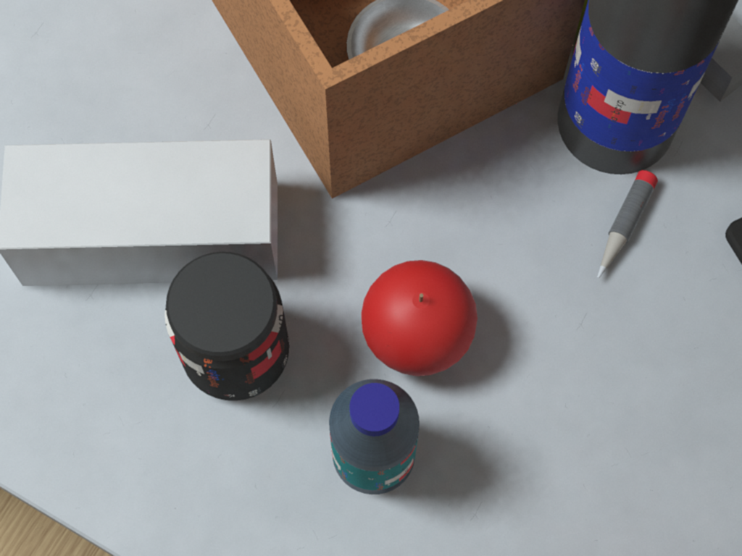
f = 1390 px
At what distance from the camera does the marker @ (628, 216) appear? [millimetres] -> That's 994 millimeters.
From the camera, how far is the jar @ (227, 326)? [millimetres] -> I'd estimate 872 millimeters.
Which has the lower depth value, point (615, 330) or the bottle @ (374, 436)? -> The bottle @ (374, 436) is closest.
For this image, determine the depth of the box @ (135, 209). [millimetres] -> 933 millimeters, roughly.
Work out how far the bottle @ (374, 436) is from the jar @ (227, 326). [millimetres] -> Somewhere around 117 millimeters.
point (242, 145) further than 700 millimeters from cam -> yes
